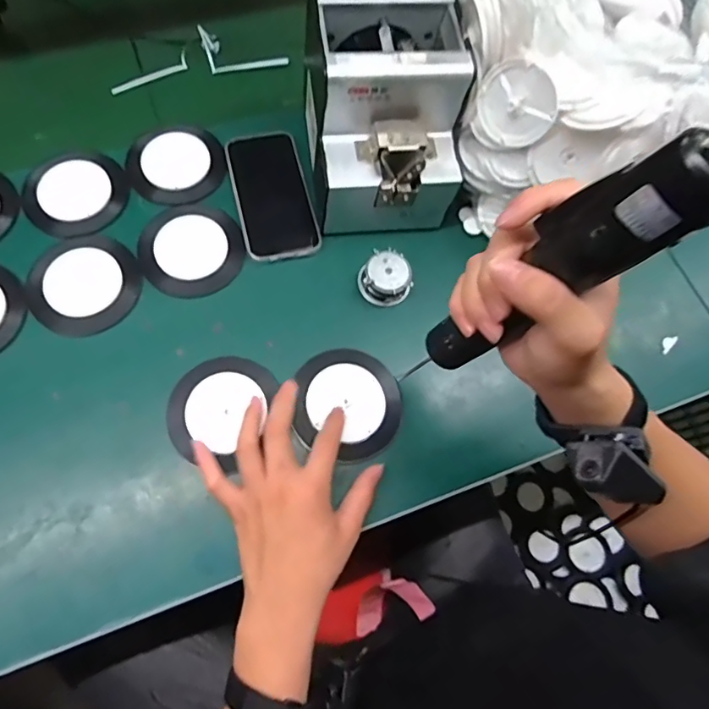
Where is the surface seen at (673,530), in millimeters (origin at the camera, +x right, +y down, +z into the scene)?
(237, 132, 407)

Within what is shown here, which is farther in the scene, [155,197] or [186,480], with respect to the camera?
[155,197]

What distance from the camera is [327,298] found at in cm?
48.6

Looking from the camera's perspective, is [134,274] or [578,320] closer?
[578,320]

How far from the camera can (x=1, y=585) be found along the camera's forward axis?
1.220 ft

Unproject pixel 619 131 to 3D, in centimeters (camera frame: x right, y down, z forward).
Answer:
(20.6, -17.6, 41.1)

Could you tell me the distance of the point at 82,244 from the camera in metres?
0.46

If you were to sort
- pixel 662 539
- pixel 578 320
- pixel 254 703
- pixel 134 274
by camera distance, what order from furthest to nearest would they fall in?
1. pixel 134 274
2. pixel 662 539
3. pixel 254 703
4. pixel 578 320

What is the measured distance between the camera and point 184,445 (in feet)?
1.39

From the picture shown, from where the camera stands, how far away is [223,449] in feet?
1.38

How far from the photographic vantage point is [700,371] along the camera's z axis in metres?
0.52

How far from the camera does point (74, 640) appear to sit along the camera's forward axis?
1.219ft

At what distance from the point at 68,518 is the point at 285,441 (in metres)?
0.19

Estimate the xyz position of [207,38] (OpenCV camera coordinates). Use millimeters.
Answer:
(-171, -366, 566)

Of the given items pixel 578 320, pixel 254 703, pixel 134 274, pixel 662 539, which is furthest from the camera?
pixel 134 274

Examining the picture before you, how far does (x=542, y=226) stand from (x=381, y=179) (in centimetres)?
21.2

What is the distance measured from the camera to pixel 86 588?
0.39 m

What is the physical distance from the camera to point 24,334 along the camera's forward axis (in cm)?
44.1

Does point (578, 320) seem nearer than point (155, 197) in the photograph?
Yes

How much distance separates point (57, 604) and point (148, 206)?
0.36m

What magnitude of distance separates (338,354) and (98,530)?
9.64 inches

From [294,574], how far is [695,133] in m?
0.34

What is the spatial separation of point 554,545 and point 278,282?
897 millimetres
